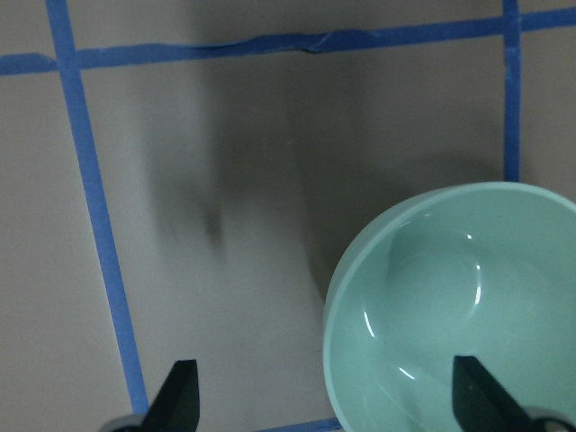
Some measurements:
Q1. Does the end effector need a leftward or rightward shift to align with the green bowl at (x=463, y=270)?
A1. Right!

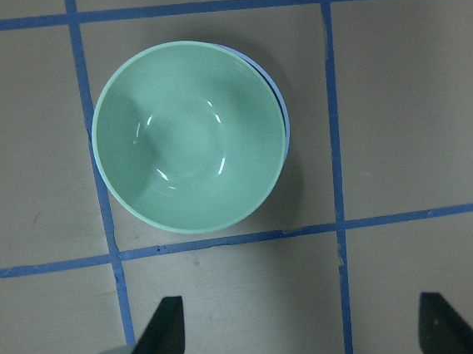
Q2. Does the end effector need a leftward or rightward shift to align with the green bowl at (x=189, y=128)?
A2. Left!

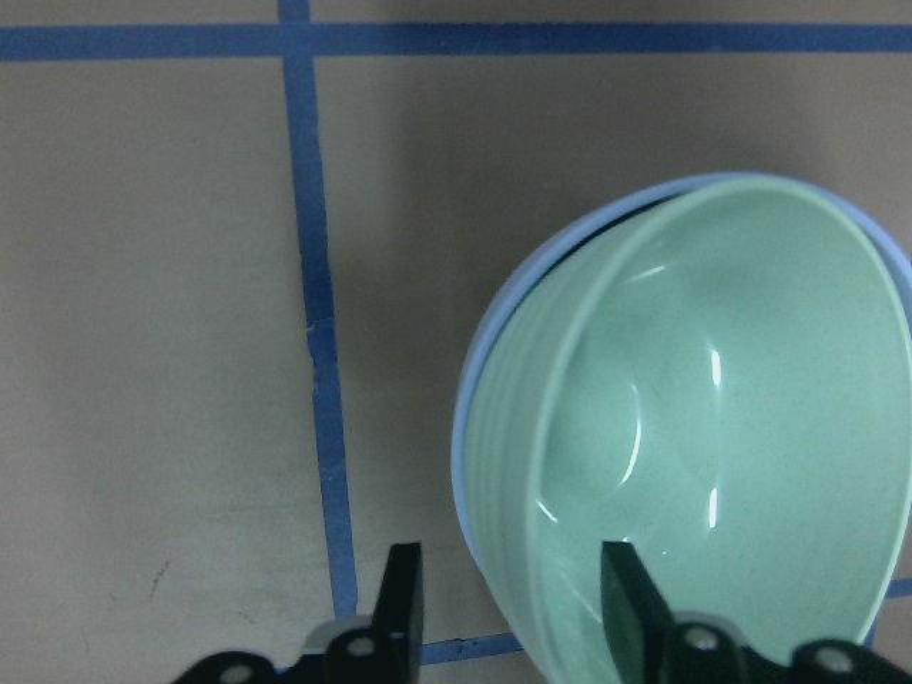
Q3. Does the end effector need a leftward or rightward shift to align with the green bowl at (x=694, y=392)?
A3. Right!

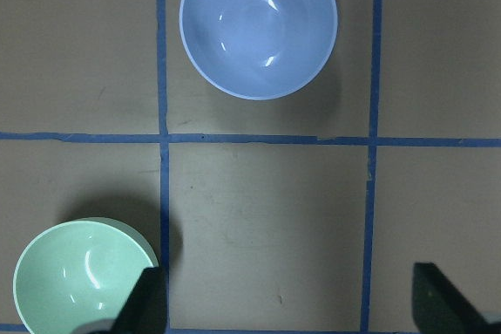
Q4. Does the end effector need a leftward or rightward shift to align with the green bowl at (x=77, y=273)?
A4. Left!

